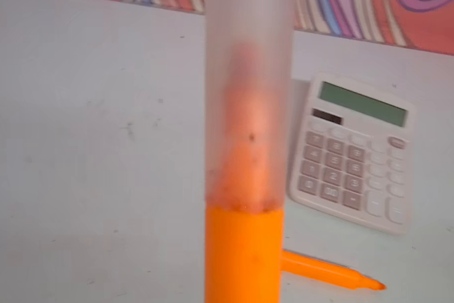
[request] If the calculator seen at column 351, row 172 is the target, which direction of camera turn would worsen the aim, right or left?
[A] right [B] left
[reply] B
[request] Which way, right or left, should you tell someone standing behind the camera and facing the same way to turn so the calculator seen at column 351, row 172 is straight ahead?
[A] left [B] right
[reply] B
